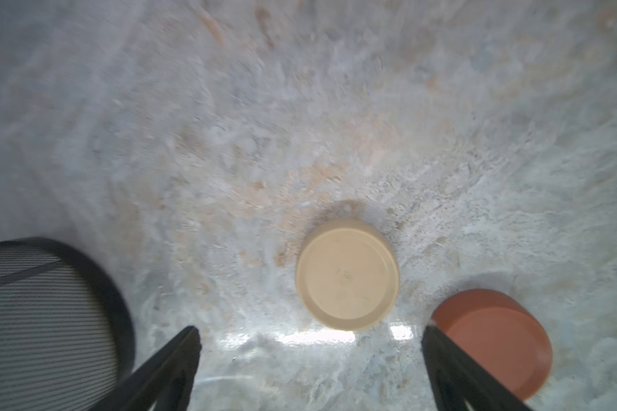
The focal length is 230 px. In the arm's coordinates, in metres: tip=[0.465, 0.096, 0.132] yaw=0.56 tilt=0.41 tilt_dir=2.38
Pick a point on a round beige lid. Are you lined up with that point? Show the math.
Round beige lid: at (347, 275)
Where the gripper would land: (328, 266)
Gap right in the image ≈ 0.015 m
Gap up in the image ≈ -0.006 m
Image right, in the arm's axes = (cos(yaw), sin(yaw)) = (cos(0.56), sin(0.56)) = (0.847, 0.531)
Image up, in the arm's axes = (-sin(yaw), cos(yaw)) = (-0.531, 0.847)
Move = gap right · image right + gap up · image up = 0.015 · (0.847, 0.531) + (-0.006) · (-0.531, 0.847) = (0.016, 0.003) m
New position = tip + move = (0.465, 0.096) + (0.016, 0.003) = (0.481, 0.099) m
Distance to move = √(0.016² + 0.003²) = 0.016 m
Lined up (within 0.02 m)? 0.016 < 0.02, so yes
